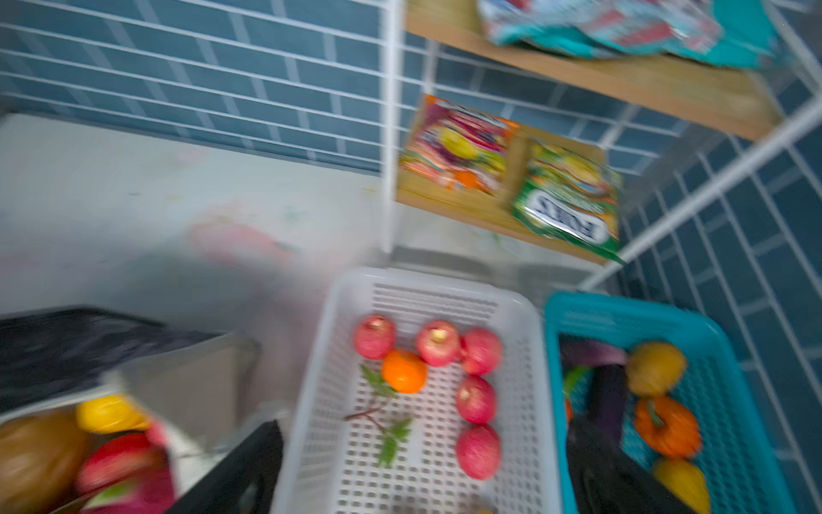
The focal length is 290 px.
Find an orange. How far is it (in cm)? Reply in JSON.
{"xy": [403, 372], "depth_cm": 35.8}
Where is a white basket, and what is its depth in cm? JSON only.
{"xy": [311, 401], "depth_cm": 29.1}
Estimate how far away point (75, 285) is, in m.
0.41
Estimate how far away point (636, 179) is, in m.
0.56
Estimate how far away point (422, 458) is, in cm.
37.1
